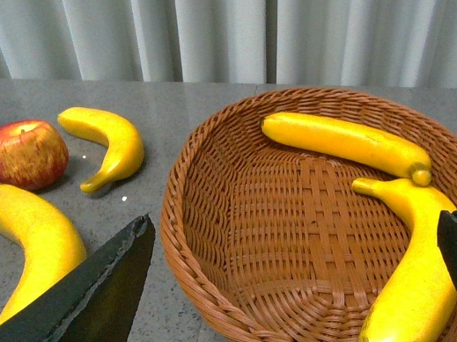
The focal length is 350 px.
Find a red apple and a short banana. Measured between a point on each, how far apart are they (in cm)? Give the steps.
Red apple: at (25, 149), depth ≈ 33.6 cm
Short banana: at (376, 148), depth ≈ 34.2 cm
Difference in the image plane ≈ 34.0 cm
Depth difference = 34.2 − 33.6 = 0.6 cm
Straight-line distance = √(difference in the image plane² + depth difference²) = √(34.0² + 0.6²) = 34.0 cm
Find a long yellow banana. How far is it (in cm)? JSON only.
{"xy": [14, 211], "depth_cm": 28.5}
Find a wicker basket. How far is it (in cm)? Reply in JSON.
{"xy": [283, 257], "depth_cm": 27.4}
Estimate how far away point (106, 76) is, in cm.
66.9
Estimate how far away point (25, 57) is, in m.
0.654
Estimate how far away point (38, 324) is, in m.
0.061
